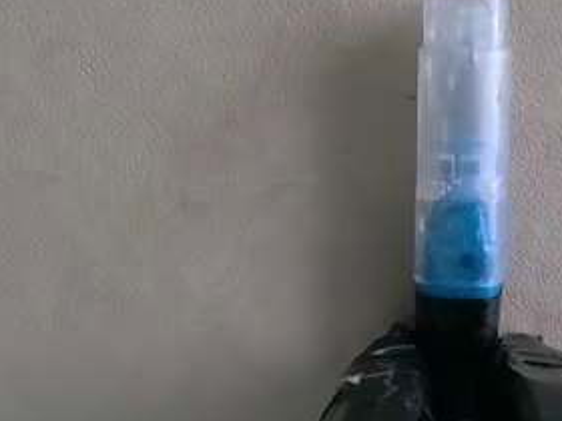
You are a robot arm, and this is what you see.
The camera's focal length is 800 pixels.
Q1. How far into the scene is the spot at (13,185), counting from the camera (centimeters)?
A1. around 10.4cm

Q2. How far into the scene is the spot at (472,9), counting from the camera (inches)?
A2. around 3.6in

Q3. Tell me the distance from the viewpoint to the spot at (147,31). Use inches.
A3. around 3.9in

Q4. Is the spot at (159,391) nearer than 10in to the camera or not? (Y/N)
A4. Y

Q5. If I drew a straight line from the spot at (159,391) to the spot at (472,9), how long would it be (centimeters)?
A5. around 6.2cm

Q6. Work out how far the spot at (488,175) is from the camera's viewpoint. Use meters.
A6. around 0.086m

